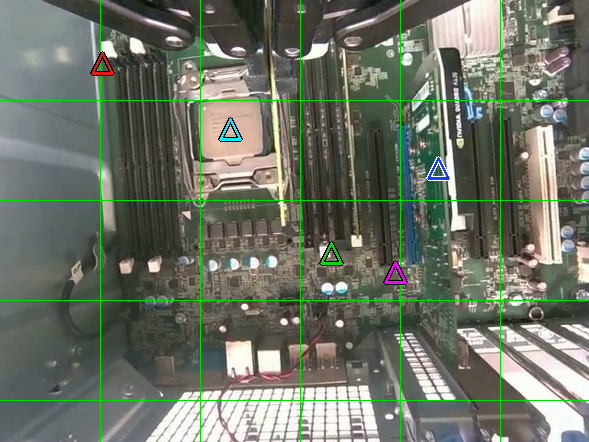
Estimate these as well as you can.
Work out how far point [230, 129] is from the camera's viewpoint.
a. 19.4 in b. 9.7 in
b
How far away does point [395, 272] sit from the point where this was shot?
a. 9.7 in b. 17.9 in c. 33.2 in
a
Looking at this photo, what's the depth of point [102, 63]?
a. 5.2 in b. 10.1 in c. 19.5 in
b
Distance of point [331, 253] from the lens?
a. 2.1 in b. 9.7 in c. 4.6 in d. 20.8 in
b
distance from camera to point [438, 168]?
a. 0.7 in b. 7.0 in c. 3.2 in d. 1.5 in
b
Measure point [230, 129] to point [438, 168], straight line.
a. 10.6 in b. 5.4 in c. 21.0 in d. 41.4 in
b
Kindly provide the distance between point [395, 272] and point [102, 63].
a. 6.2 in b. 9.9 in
b
